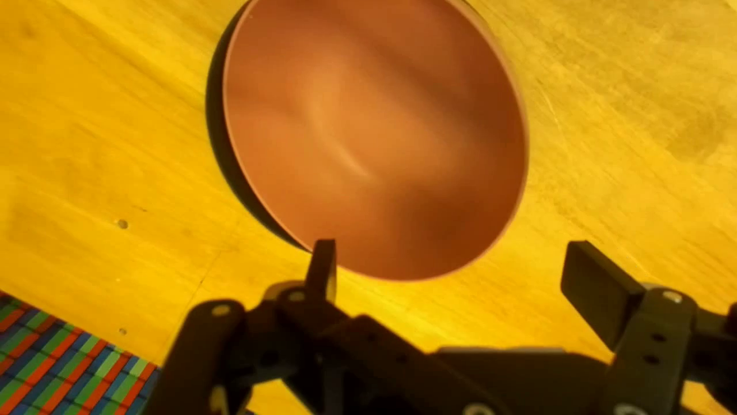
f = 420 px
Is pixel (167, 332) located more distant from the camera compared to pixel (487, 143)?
Yes

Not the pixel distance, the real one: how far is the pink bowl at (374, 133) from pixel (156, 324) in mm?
299 mm

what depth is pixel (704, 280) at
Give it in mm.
335 mm

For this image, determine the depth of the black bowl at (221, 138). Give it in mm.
259 mm

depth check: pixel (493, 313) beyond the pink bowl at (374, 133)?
Yes

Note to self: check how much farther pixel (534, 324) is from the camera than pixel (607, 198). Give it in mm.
65 mm

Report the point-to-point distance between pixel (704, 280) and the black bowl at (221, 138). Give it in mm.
377 mm

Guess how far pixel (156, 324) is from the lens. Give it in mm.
420 mm

